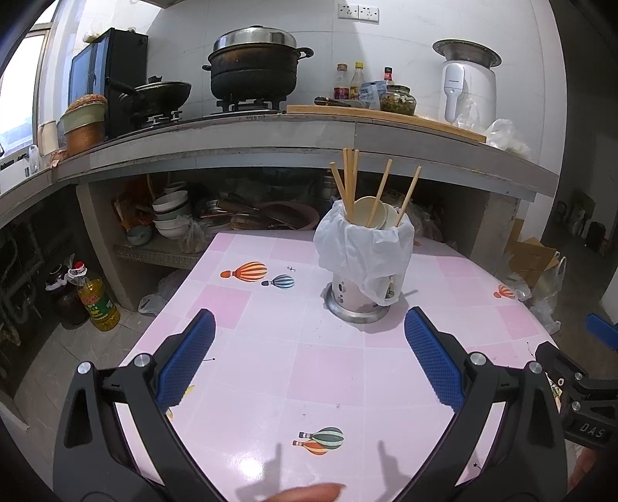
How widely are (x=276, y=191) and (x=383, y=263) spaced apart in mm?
682

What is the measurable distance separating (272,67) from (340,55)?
1.438 feet

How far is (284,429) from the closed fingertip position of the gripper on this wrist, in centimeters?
20.0

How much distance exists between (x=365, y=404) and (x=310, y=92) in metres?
1.023

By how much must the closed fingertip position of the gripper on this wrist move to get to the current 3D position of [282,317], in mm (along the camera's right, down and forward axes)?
(-47, 84, 245)

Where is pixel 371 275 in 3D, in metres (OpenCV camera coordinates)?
(0.079, 0.039, 0.301)

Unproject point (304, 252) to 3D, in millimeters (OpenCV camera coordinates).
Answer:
(-15, 15, 536)

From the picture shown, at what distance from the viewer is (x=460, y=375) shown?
0.203 ft

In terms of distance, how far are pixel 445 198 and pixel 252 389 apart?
32.28 inches

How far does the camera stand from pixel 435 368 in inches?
3.02

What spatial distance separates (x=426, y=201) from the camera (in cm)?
85.6

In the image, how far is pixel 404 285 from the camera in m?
0.451

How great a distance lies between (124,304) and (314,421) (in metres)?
1.150

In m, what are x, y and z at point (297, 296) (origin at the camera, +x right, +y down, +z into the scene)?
(-0.024, 0.092, 0.421)

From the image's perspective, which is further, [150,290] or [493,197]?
[150,290]

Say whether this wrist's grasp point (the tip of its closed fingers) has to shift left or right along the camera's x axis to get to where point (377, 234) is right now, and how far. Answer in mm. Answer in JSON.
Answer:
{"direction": "right", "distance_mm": 85}

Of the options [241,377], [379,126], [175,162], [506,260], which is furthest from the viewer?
[506,260]

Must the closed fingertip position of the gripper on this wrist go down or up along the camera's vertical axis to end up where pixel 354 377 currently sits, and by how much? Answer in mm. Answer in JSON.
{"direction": "down", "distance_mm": 144}

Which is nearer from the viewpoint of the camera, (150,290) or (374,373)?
(374,373)

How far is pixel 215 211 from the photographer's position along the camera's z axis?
2.423 ft

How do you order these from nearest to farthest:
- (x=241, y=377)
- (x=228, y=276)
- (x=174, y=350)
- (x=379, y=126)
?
(x=174, y=350) < (x=241, y=377) < (x=379, y=126) < (x=228, y=276)

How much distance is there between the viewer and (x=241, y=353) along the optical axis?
30.8 cm

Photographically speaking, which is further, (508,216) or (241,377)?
(508,216)

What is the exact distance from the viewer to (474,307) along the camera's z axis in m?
0.385

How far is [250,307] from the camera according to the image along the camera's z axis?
39.1cm

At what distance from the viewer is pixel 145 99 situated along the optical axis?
537 millimetres

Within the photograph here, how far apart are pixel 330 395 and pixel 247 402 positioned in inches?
4.16
